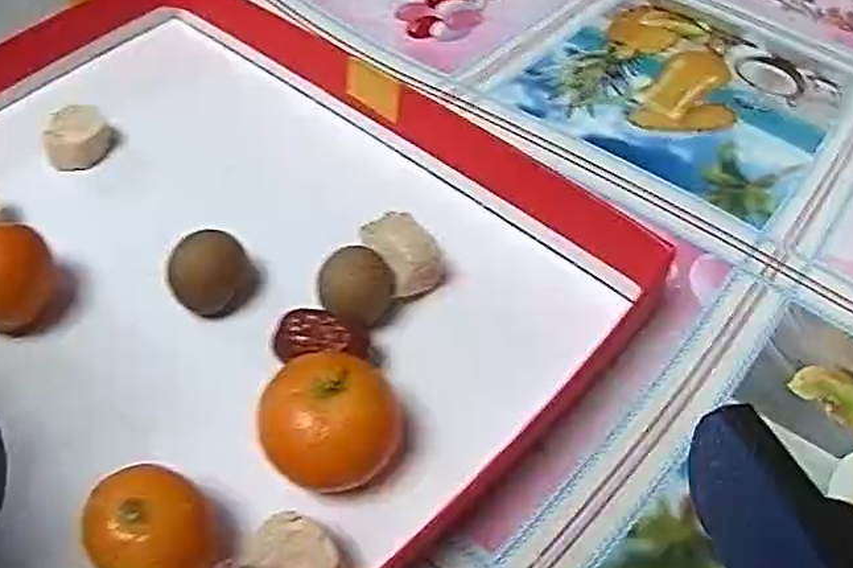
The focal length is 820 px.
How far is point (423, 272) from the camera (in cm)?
23.0
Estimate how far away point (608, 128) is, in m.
0.30
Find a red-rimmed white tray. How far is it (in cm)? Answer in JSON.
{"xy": [254, 131], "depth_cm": 29.8}
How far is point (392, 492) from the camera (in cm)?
19.2
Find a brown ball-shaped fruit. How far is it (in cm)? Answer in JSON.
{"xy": [209, 268], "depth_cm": 22.6}
